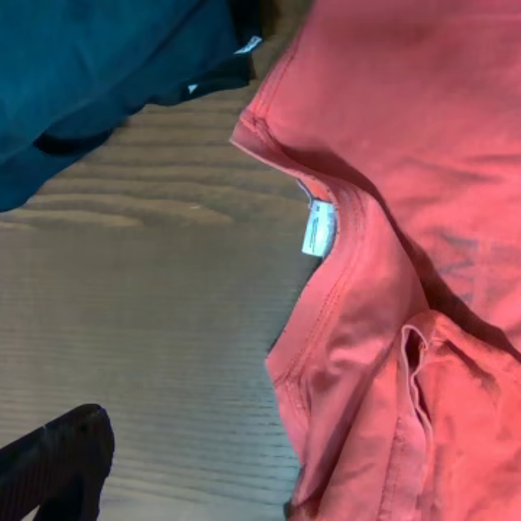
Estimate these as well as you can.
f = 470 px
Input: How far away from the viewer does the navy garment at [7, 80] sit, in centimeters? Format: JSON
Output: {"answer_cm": 18.1}
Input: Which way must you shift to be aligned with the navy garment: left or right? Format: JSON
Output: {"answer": "left"}
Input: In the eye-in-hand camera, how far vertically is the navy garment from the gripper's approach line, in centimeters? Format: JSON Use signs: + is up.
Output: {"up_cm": 5.6}
